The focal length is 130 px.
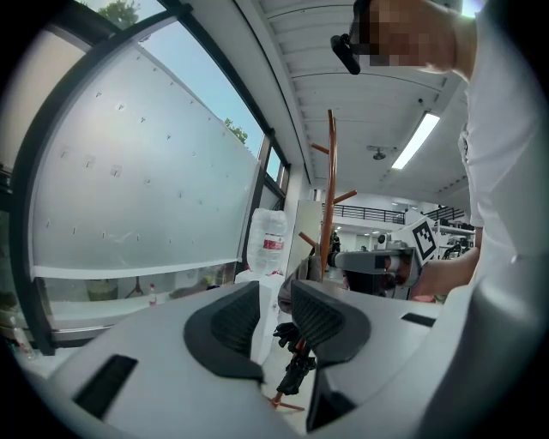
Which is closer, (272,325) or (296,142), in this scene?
(272,325)

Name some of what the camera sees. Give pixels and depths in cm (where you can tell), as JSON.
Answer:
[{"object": "rack pole", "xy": [330, 198], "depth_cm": 44.9}, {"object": "umbrella", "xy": [295, 364]}]

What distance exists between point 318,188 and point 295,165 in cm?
160.3

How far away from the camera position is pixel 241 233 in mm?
1474

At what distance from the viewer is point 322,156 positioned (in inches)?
108.76

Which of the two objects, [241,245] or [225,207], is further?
[241,245]

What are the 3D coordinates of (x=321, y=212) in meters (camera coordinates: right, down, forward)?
(0.835, -0.125, 2.254)

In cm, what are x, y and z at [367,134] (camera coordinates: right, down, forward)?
(158.5, -145.9, 169.6)

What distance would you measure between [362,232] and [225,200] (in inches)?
230.73

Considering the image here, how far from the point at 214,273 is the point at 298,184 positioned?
2162mm

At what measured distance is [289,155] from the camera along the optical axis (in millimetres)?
2513

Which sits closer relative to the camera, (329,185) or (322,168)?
(329,185)

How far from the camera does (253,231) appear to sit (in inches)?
34.74

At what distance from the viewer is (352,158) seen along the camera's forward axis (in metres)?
2.470

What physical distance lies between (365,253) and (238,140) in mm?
1441

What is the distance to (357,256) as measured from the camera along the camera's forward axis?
0.551 feet

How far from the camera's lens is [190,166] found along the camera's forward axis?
2.592 ft

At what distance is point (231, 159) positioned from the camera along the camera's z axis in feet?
3.786
